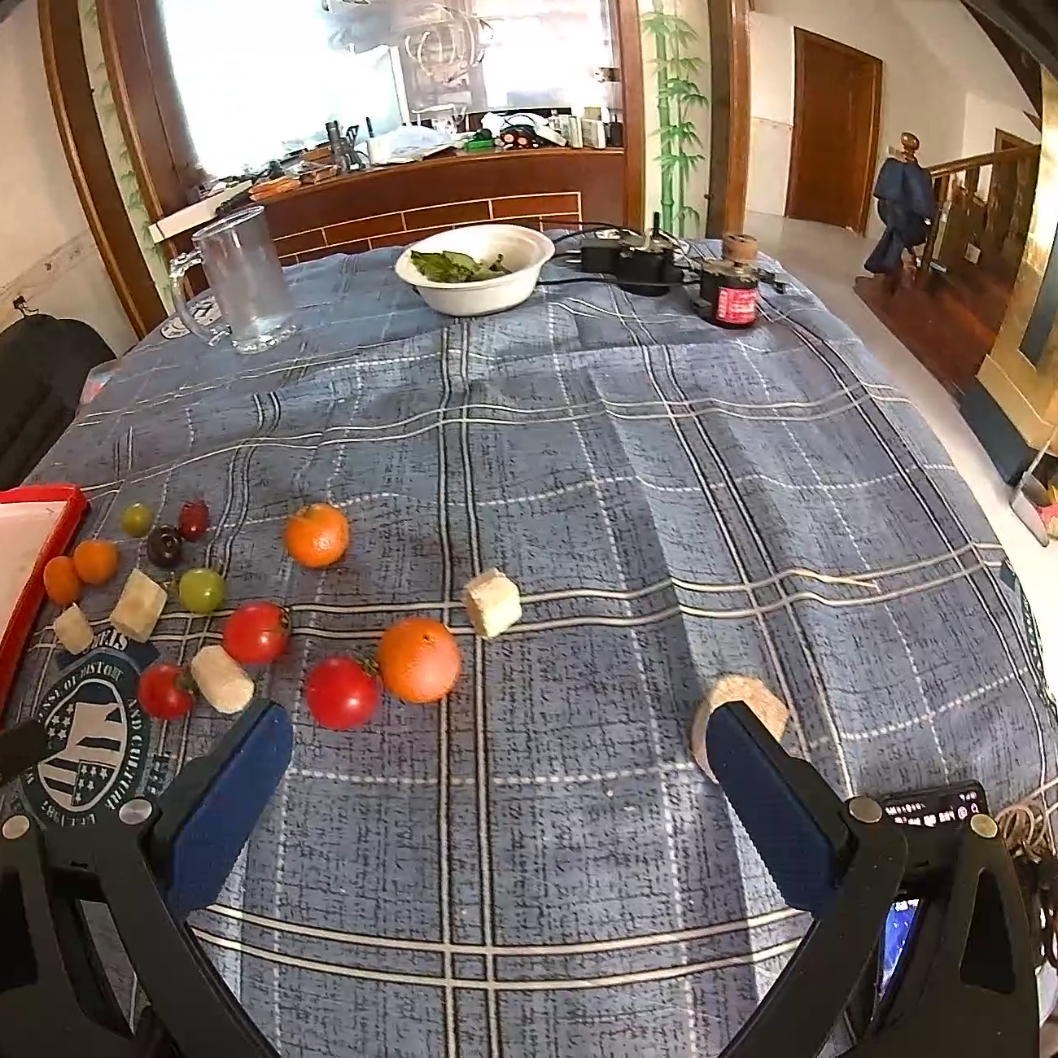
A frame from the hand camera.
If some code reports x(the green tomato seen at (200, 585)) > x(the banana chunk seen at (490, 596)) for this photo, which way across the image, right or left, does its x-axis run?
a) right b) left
b)
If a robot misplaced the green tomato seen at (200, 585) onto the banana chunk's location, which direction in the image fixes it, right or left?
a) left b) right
a)
